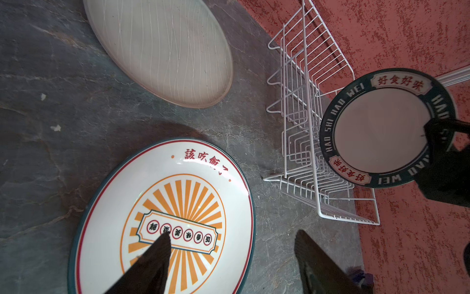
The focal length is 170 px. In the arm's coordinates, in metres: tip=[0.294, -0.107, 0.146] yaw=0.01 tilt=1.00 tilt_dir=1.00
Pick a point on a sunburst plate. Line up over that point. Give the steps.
Sunburst plate: at (165, 216)
Spot straight below the gripper: (161, 222)
Gap right in the picture ≈ 0.004 m
Gap up in the picture ≈ 0.005 m
Picture right, in the arm's axes = (cos(yaw), sin(yaw)) = (cos(0.01), sin(0.01)) = (1.000, 0.010)
Picture up, in the arm's axes = (-sin(yaw), cos(yaw)) = (-0.010, 1.000)
Move = gap right · picture right + gap up · picture up = 0.004 · (1.000, 0.010) + 0.005 · (-0.010, 1.000) = (0.004, 0.005) m
Target = tip + move = (0.294, -0.107) + (0.004, 0.005) = (0.298, -0.102) m
Distance to move = √(0.004² + 0.005²) = 0.006 m
Lined up before moving (within 0.02 m)? 0.006 < 0.02, so yes
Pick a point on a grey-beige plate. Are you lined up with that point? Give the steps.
Grey-beige plate: at (163, 51)
Spot straight below the gripper: (161, 222)
Gap right in the picture ≈ -0.024 m
Gap up in the picture ≈ 0.209 m
Picture right, in the arm's axes = (cos(yaw), sin(yaw)) = (cos(0.01), sin(0.01)) = (1.000, 0.010)
Picture up, in the arm's axes = (-sin(yaw), cos(yaw)) = (-0.010, 1.000)
Move = gap right · picture right + gap up · picture up = -0.024 · (1.000, 0.010) + 0.209 · (-0.010, 1.000) = (-0.026, 0.209) m
Target = tip + move = (0.294, -0.107) + (-0.026, 0.209) = (0.268, 0.102) m
Distance to move = √((-0.026)² + 0.209²) = 0.211 m
Lined up (within 0.02 m)? 0.211 ≥ 0.02, so no
